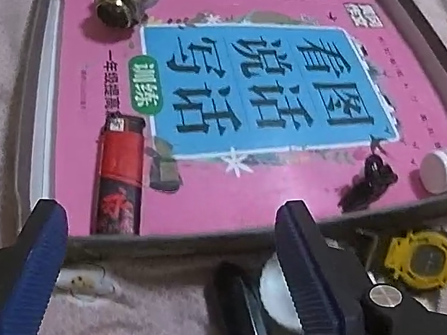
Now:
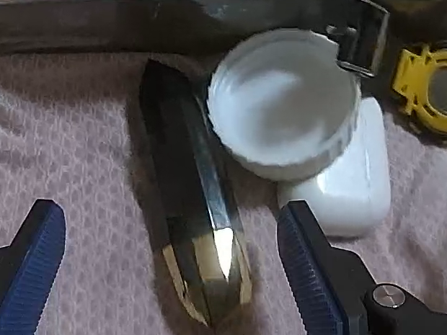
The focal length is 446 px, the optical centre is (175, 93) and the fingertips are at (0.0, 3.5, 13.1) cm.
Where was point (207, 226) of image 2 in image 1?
out of view
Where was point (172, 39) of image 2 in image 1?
[234, 247]
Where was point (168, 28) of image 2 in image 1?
[232, 243]
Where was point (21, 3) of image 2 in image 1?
[143, 239]
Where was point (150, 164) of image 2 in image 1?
[221, 327]
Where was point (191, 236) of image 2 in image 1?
out of view
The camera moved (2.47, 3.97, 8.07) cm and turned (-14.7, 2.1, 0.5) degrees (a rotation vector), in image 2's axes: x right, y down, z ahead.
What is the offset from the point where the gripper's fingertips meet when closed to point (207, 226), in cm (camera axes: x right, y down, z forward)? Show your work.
Same point in image 1: out of view, so can't triangulate
Depth by eye ≈ 12.3 cm
Right of the camera = (x - centre x) · depth / focal length = (207 - 175) · 12.3 / 446 = 0.9 cm
Down from the camera = (y - centre y) · depth / focal length = (226 - 93) · 12.3 / 446 = 3.7 cm
From the fingertips = (right, down, depth) - fingertips = (0.9, 3.7, 12.3) - (0.0, 3.5, 13.1) = (0.9, 0.2, -0.8) cm
Between the fingers? yes
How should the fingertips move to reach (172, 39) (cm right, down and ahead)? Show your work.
Same point in image 1: (234, 247)
Lens distortion: too large to triangulate
Depth by eye ≈ 14.8 cm
Right of the camera = (x - centre x) · depth / focal length = (172 - 175) · 14.8 / 446 = -0.1 cm
Down from the camera = (y - centre y) · depth / focal length = (39 - 93) · 14.8 / 446 = -1.8 cm
From the fingertips = (right, down, depth) - fingertips = (-0.1, -1.8, 14.8) - (0.0, 3.5, 13.1) = (-0.1, -5.3, 1.7) cm
Between the fingers? no
